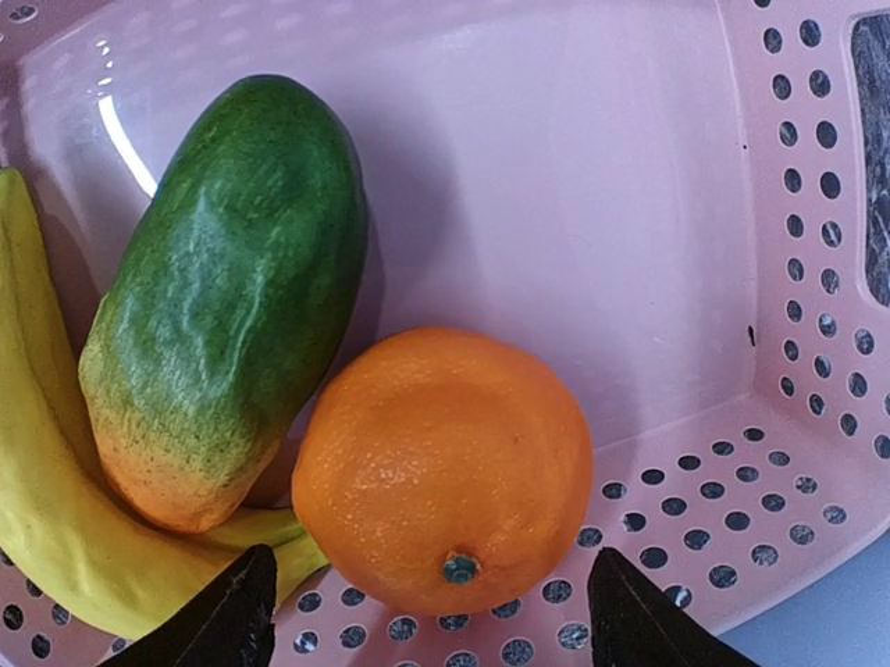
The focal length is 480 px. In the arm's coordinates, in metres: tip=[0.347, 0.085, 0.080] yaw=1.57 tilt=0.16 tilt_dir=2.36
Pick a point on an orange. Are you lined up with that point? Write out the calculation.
Orange: at (442, 470)
Where the gripper would land: (433, 575)
Error right in the picture ~ 0.003 m
Error up in the picture ~ 0.027 m
Picture right, in the arm's axes = (cos(yaw), sin(yaw)) = (cos(1.57), sin(1.57)) = (0.001, 1.000)
Picture up, in the arm's axes = (-sin(yaw), cos(yaw)) = (-1.000, 0.001)
Move = error right * picture right + error up * picture up = 0.003 * (0.001, 1.000) + 0.027 * (-1.000, 0.001) = (-0.027, 0.003) m
New position = tip + move = (0.347, 0.085) + (-0.027, 0.003) = (0.320, 0.088) m
Distance to move = sqrt((-0.027)**2 + 0.003**2) = 0.027 m
Lined up (within 0.02 m)? 0.027 >= 0.02, so no
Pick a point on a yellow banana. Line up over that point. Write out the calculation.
Yellow banana: at (56, 500)
Where the gripper would land: (433, 575)
Error right in the picture ~ -0.089 m
Error up in the picture ~ 0.015 m
Picture right, in the arm's axes = (cos(yaw), sin(yaw)) = (cos(1.57), sin(1.57)) = (0.001, 1.000)
Picture up, in the arm's axes = (-sin(yaw), cos(yaw)) = (-1.000, 0.001)
Move = error right * picture right + error up * picture up = -0.089 * (0.001, 1.000) + 0.015 * (-1.000, 0.001) = (-0.015, -0.089) m
New position = tip + move = (0.347, 0.085) + (-0.015, -0.089) = (0.332, -0.004) m
Distance to move = sqrt((-0.015)**2 + (-0.089)**2) = 0.090 m
Lined up already (within 0.02 m)? 0.090 >= 0.02, so no
